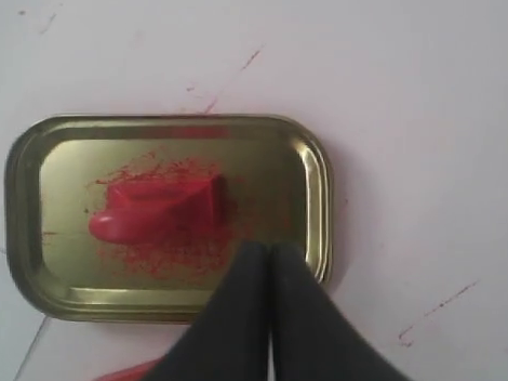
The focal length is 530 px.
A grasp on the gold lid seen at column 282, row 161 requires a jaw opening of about 8.6 cm.
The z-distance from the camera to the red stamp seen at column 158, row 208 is 22.1 cm.
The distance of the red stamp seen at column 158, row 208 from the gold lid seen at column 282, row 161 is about 5.5 cm.
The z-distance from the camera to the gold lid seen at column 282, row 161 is 21.6 cm.
